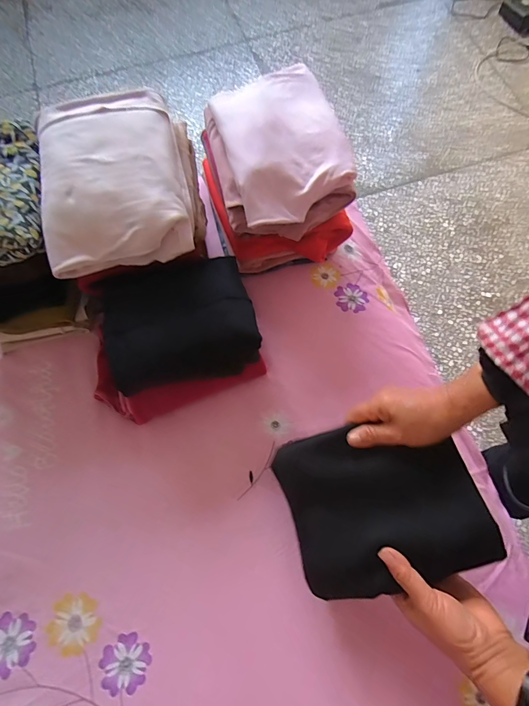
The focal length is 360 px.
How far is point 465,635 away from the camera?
12.94 inches

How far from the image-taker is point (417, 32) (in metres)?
1.580

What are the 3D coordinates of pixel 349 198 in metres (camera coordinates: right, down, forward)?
(0.124, -0.223, 0.520)

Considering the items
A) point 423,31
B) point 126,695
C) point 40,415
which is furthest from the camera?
point 423,31

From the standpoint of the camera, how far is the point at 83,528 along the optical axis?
509 millimetres

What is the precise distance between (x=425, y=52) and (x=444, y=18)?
0.718ft

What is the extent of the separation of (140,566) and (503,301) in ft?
4.211

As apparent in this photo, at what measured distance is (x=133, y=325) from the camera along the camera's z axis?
46.5cm

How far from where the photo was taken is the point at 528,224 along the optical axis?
1286 millimetres

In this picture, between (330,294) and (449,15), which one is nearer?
(330,294)

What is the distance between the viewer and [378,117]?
145.3 cm

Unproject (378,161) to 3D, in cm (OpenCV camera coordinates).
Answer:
(44.1, -73.8, 138.7)

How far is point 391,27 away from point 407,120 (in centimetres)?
51.9

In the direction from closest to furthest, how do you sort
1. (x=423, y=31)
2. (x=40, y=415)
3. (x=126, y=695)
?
(x=126, y=695) < (x=40, y=415) < (x=423, y=31)

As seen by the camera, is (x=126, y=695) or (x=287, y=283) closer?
(x=126, y=695)

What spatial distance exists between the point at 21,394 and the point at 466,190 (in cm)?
153.7

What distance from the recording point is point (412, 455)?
39.3 centimetres

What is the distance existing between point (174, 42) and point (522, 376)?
191.9 centimetres

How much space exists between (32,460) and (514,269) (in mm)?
1458

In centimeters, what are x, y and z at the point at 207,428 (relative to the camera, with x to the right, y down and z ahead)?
(-8.8, 11.8, 55.8)

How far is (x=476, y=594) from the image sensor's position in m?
0.370

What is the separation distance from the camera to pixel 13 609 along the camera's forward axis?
478mm

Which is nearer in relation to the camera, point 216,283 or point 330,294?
point 216,283
